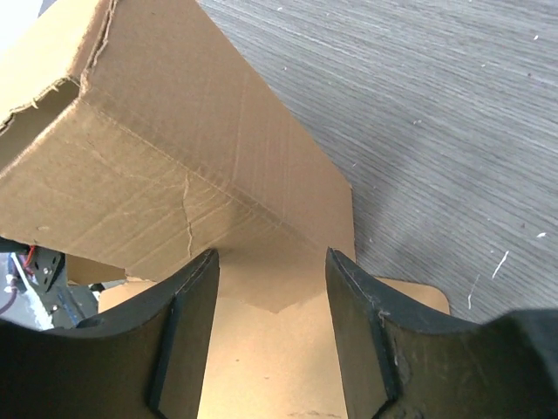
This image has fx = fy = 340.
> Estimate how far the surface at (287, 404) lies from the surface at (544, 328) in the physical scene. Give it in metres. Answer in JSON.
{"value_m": 0.256}
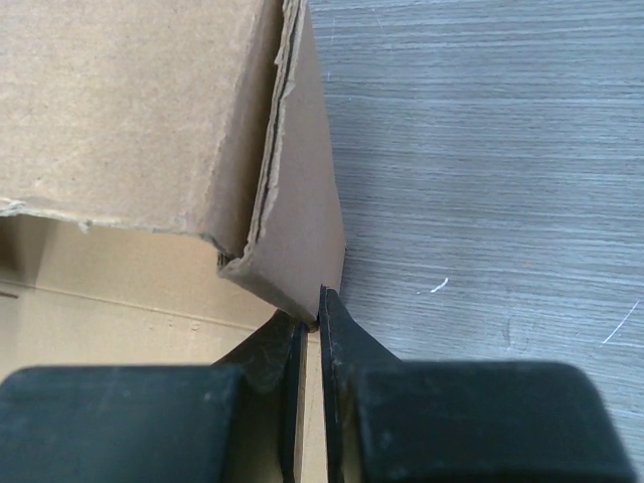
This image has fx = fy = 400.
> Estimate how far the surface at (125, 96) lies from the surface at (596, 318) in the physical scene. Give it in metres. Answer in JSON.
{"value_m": 0.236}
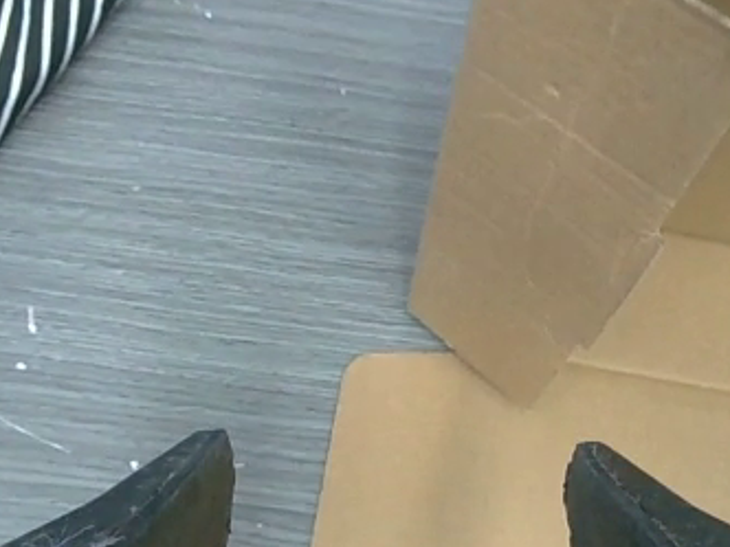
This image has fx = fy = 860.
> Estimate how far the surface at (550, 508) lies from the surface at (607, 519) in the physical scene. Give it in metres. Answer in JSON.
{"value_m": 0.190}
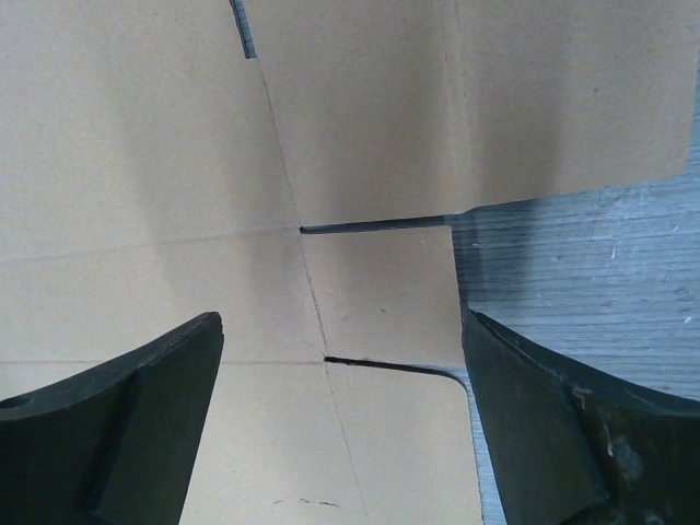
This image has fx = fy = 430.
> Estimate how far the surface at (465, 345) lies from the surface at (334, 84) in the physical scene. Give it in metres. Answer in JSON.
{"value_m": 0.098}
